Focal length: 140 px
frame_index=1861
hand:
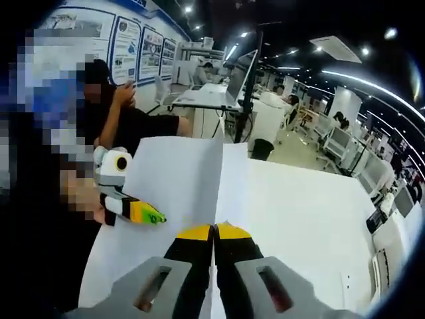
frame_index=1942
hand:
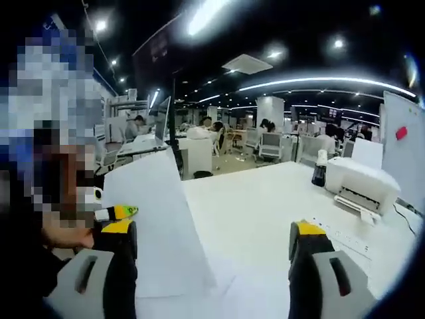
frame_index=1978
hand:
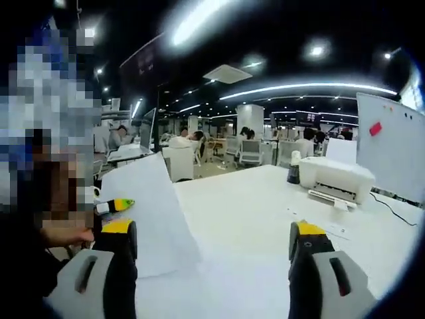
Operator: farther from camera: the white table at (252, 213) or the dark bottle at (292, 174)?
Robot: the dark bottle
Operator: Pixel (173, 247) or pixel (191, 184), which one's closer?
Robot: pixel (173, 247)
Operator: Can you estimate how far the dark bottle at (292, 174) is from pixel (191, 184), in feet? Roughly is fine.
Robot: around 2 ft
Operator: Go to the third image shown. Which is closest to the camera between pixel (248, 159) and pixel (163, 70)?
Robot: pixel (163, 70)
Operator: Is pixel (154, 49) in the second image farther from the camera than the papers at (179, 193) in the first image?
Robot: yes
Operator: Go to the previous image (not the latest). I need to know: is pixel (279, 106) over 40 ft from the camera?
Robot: no
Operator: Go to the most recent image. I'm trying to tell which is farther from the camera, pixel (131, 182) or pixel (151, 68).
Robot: pixel (151, 68)
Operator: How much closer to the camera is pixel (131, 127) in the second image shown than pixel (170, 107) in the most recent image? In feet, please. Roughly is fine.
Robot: 6 ft
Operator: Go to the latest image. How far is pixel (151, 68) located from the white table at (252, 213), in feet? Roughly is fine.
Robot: around 3 ft
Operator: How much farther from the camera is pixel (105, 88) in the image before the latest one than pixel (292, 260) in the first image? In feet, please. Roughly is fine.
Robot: 8 ft
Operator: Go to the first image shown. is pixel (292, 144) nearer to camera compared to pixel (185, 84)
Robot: yes
